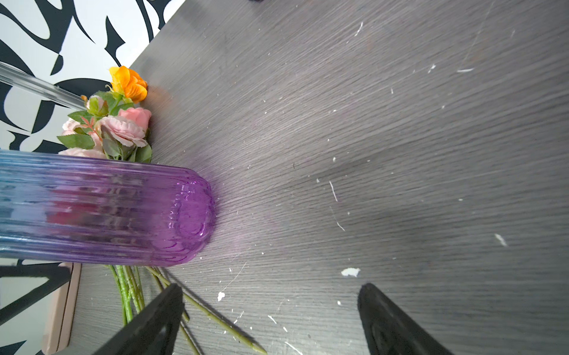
Input: If a right-to-left scan line sweeps across the photo, does it pass the gripper after or before the purple-blue vase?
Output: before
Input: Cropping away the half of the image with the purple-blue vase, which half would be kept, left or right?
Output: right
